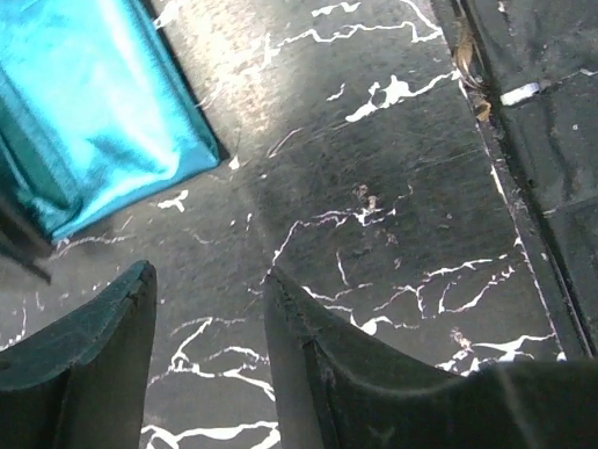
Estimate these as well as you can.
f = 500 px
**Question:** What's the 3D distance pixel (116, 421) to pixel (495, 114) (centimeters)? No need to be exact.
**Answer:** 18

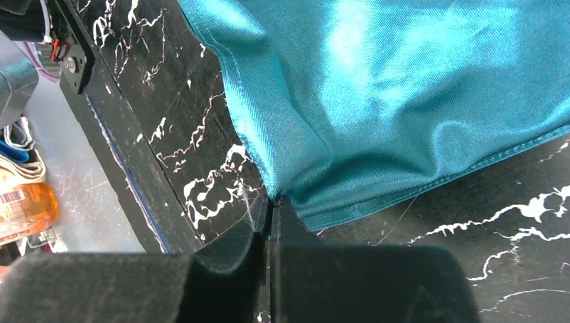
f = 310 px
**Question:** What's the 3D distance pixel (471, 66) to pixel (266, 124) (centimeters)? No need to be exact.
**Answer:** 10

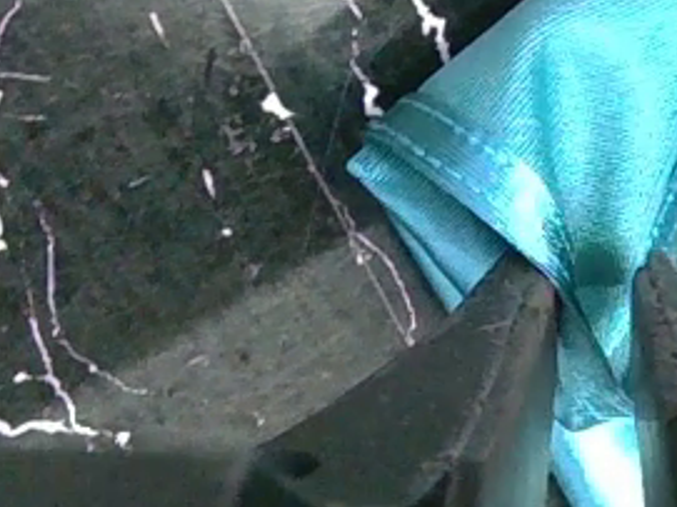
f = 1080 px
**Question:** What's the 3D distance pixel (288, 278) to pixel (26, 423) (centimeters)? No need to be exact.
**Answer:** 4

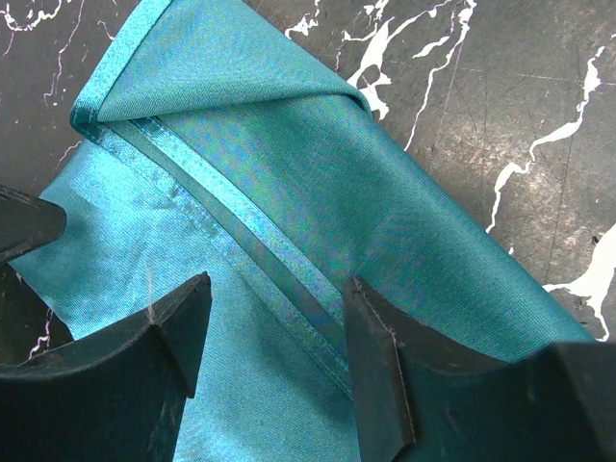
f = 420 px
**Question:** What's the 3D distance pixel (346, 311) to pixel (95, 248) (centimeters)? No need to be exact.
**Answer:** 12

